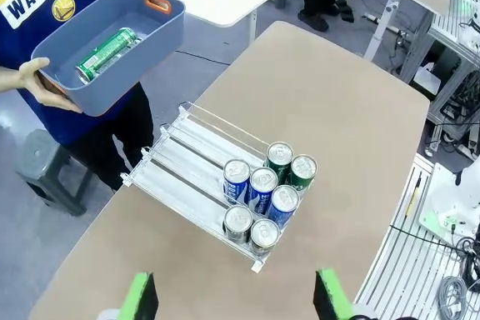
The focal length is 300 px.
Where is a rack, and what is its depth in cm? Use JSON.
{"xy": [180, 172], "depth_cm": 70.1}
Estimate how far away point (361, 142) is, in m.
0.748
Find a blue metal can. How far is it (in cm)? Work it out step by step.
Position in the image: (286, 197)
Opposite edges: (272, 198), (293, 212)
Size in pixels = √((293 − 272)² + (212 − 198)²) = 25 px
Physical size ≈ 4.6 cm
Distance = focal length × physical size / size in pixels = 300 × 4.6 / 25 = 55.2 cm
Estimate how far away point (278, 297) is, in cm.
60.0
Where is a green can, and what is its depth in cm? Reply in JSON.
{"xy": [121, 42], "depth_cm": 48.4}
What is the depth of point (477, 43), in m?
1.122
